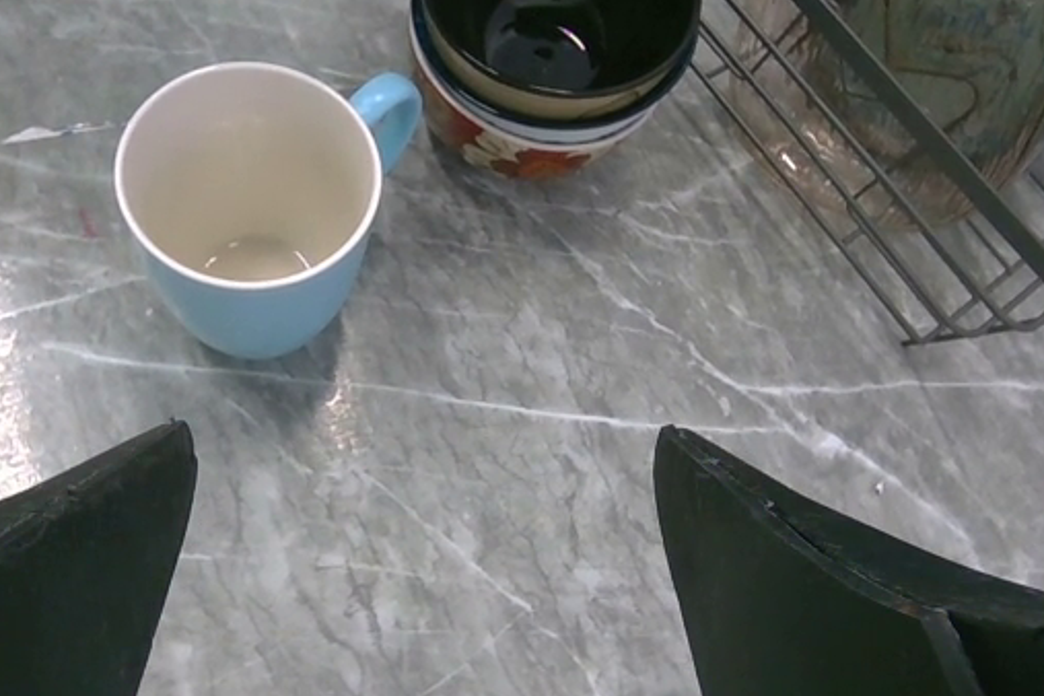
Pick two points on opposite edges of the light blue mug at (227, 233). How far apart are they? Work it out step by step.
True span ≈ 9.6 cm
Opposite edges: (189, 330), (293, 70)
Span in pixels = √((293 - 189)² + (330 - 70)²) = 280 px
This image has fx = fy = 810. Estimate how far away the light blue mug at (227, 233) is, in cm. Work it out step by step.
Depth = focal length · true span / span in pixels = 810 · 9.6 / 280 = 27.8 cm
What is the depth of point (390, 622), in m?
0.318
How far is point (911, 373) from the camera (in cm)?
40.6
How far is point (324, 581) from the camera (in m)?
0.318
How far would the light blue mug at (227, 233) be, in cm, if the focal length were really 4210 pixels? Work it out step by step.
Depth = focal length · true span / span in pixels = 4210 · 9.6 / 280 = 144.3 cm
